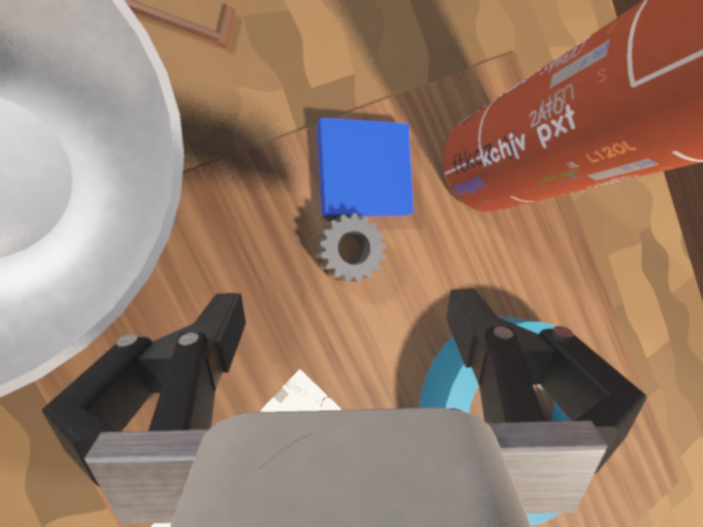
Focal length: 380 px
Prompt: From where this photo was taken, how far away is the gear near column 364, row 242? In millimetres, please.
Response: 181 mm

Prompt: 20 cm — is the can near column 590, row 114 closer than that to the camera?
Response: yep

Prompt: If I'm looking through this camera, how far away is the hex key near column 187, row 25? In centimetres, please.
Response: 16.6 cm

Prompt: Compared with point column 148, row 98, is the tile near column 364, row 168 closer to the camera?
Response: nope

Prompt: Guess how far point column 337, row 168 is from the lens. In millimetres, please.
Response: 178 mm

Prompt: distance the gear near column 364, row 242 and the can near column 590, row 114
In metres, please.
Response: 0.100 m

